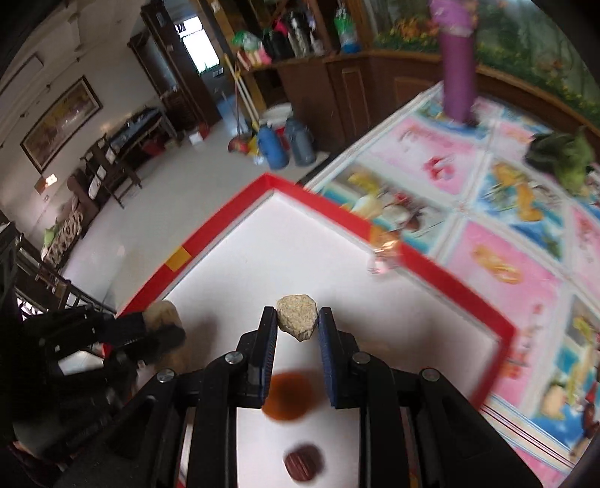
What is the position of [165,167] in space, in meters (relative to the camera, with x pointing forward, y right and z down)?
(2.454, -1.680, -1.094)

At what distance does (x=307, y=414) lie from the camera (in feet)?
0.39

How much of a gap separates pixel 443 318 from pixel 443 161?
0.19 meters

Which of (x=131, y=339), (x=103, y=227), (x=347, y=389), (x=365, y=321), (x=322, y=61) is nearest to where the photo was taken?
(x=347, y=389)

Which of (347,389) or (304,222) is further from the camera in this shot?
(304,222)

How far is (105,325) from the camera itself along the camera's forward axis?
3.82 inches

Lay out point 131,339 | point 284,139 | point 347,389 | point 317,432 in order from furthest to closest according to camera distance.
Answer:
point 284,139 → point 317,432 → point 131,339 → point 347,389

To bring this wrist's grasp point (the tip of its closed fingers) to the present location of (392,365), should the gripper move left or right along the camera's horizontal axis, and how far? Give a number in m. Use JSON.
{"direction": "right", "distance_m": 0.059}

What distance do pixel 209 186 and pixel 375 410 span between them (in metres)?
1.96

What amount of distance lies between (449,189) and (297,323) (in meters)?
0.20

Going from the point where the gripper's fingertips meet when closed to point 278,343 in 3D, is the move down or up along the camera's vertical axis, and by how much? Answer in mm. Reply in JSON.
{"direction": "down", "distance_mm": 25}

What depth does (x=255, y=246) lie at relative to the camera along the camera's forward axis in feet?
0.67

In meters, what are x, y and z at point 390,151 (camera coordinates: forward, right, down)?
(0.241, 0.112, -0.123)

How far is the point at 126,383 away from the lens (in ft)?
0.27

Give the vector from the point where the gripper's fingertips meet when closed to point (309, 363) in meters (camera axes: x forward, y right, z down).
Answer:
(0.010, 0.007, 0.035)

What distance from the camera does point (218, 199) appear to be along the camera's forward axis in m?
1.59

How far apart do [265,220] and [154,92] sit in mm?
4928

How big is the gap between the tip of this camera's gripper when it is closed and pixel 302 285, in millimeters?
45

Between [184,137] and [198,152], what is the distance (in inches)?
43.99

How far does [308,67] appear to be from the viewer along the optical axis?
97.2cm

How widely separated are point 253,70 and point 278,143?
0.62 metres

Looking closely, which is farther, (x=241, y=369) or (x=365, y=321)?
(x=365, y=321)

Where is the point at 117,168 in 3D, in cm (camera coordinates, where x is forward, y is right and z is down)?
(218.8, -235.3, -111.8)

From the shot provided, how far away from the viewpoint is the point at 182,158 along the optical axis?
2418 millimetres

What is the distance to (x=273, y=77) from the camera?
147.7cm

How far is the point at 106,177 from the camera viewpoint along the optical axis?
2090 millimetres

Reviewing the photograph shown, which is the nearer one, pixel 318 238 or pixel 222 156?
pixel 318 238
